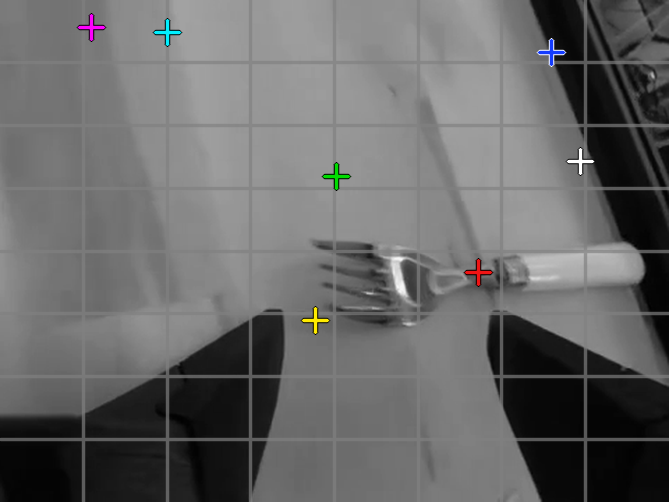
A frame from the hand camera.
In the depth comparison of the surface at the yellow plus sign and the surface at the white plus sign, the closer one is the surface at the yellow plus sign.
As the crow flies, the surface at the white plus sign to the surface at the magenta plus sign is 201 mm.
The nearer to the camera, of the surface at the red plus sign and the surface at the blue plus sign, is the surface at the red plus sign.
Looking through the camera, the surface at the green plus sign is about 140 mm away.
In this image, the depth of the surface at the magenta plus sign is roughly 116 mm.
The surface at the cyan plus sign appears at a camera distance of 127 mm.
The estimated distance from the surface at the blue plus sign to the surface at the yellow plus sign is 195 mm.
